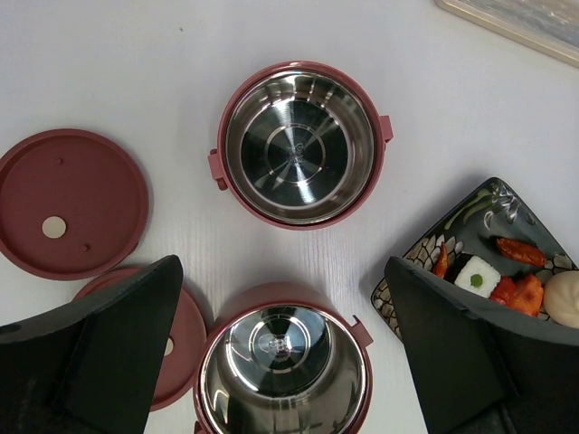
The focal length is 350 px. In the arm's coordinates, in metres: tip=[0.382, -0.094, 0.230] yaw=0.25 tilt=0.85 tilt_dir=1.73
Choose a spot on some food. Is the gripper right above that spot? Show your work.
Food: pixel (521, 252)
Where the gripper would land: (266, 234)
Offset right in the picture ~ 0.265 m
Offset up in the picture ~ -0.014 m
Picture right, in the arm's axes = (cos(yaw), sin(yaw)) = (cos(0.25), sin(0.25)) = (0.969, 0.247)
Picture up, in the arm's axes = (-sin(yaw), cos(yaw)) = (-0.247, 0.969)
Move = offset right * picture right + offset up * picture up = 0.265 * (0.969, 0.247) + (-0.014) * (-0.247, 0.969) = (0.260, 0.052) m
Goal = tip + move = (0.382, -0.094) + (0.260, 0.052) = (0.642, -0.042) m
Distance to move = sqrt(0.260**2 + 0.052**2) = 0.265 m
Lined up (within 0.02 m)? 0.265 >= 0.02, so no
